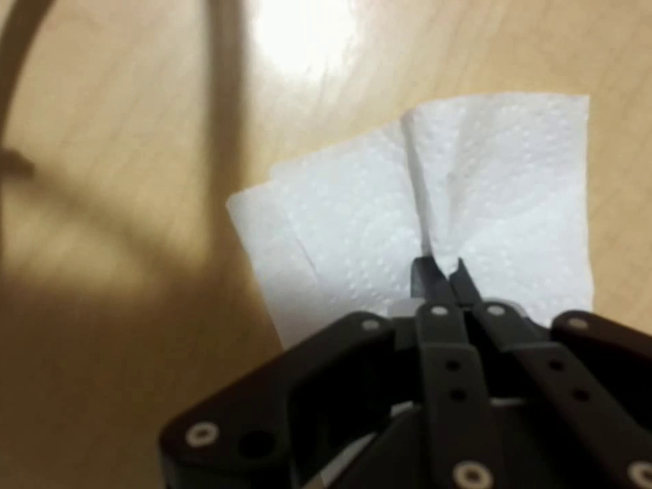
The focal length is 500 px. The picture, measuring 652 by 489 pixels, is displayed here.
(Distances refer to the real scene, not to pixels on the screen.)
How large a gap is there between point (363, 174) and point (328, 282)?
0.039 m

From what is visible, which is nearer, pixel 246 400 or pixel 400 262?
pixel 246 400

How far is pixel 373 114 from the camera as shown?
0.556 feet

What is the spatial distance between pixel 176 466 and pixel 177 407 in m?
0.101

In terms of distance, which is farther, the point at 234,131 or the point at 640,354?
the point at 234,131

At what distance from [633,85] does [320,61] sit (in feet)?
0.361

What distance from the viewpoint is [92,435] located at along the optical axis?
0.576 ft

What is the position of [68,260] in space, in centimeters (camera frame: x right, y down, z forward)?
(-8.7, 0.5, 17.3)

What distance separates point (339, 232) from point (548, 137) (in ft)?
0.258

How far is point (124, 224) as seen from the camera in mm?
172

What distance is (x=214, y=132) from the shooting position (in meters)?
0.170

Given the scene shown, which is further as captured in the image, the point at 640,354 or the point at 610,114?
the point at 610,114

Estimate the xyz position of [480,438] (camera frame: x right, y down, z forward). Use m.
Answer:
(0.023, 0.029, 0.074)

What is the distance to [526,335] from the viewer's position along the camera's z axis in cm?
11.2

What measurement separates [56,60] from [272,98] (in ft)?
0.235

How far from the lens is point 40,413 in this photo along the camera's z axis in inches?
6.92

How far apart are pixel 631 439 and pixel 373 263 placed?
104 mm

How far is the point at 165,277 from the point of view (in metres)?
0.173

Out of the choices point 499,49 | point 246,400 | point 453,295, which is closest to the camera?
point 246,400

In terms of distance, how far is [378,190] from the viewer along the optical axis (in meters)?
0.169

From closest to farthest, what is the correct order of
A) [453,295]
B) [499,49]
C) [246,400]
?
[246,400] < [453,295] < [499,49]

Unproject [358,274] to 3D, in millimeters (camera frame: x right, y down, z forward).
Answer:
(11, 10, 171)

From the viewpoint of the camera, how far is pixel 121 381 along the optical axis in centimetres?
17.5
